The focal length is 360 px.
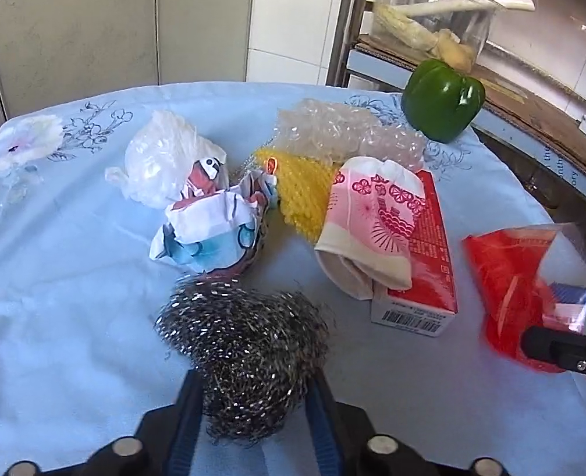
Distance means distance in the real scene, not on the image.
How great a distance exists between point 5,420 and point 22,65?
64.1 cm

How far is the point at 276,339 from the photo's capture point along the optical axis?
4.93 inches

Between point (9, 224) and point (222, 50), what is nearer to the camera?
point (9, 224)

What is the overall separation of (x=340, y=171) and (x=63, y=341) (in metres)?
0.176

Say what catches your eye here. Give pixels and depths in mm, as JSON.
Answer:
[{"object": "red box", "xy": [424, 267], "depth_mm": 183}, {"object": "blue tablecloth", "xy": [42, 337], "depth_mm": 137}, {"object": "steel wool scrubber", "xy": [243, 355], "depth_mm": 122}]

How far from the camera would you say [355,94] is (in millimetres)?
391

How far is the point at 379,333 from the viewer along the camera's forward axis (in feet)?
0.574

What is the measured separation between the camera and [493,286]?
188mm

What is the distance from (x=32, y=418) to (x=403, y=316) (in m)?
0.182

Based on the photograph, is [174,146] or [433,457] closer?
[433,457]

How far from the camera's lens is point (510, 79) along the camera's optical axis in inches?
27.74

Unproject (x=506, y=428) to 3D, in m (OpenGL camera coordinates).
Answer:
(0.114, -0.092, -0.142)

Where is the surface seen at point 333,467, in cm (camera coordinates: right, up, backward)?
(1.1, -5.3, -7.1)

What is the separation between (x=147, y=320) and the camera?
0.157 metres

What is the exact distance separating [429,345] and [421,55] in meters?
0.519

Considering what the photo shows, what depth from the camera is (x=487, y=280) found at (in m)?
0.194

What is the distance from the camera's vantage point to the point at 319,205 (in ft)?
0.608

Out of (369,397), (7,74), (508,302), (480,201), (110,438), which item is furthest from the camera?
(7,74)
